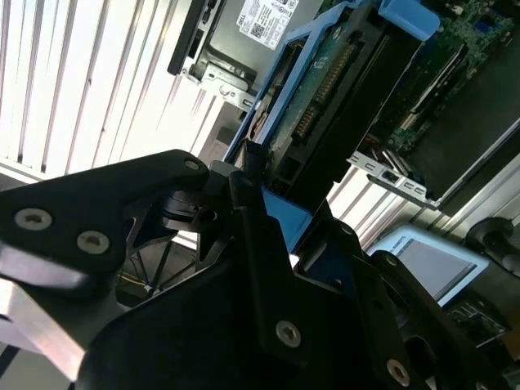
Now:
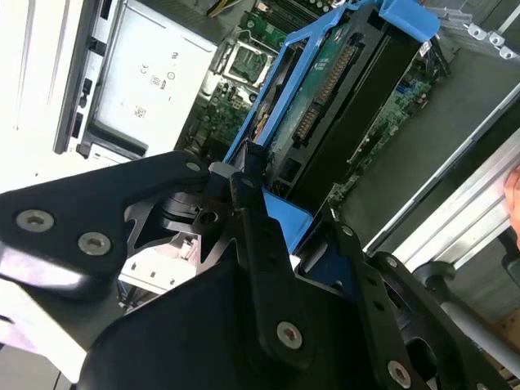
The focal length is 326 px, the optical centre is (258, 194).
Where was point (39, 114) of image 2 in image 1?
[113, 62]
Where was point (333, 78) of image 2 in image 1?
moved
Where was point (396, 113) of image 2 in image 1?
[476, 54]
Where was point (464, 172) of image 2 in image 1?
out of view
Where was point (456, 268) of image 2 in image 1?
[514, 225]
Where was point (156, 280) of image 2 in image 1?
hidden
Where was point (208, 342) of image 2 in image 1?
on the gripper
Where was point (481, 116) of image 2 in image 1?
out of view
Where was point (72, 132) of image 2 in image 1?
[189, 51]
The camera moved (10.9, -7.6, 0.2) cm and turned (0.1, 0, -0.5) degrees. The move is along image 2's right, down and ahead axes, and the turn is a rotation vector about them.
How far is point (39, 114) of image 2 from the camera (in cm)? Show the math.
Match in image 1: (113, 62)
Lens distortion: small
Corrected for the turn = (113, 62) rotated by (-0.1, 0, 0.5) degrees = (114, 61)
Disparity in x = 114 - 39 = 75 px
Pixels from centre = 114 - 258 = -144 px
Depth = (focal length · move right - pixels from centre · move ahead) / disparity = (326 · 10.9 - (-144) · 0.2) / 75 = (3553.4 - (-28.8)) / 75 = 3582.2 / 75 = 47.8 cm
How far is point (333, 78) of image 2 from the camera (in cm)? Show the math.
Match in image 1: it moved, so can't triangulate
Depth ≈ 11.9 cm
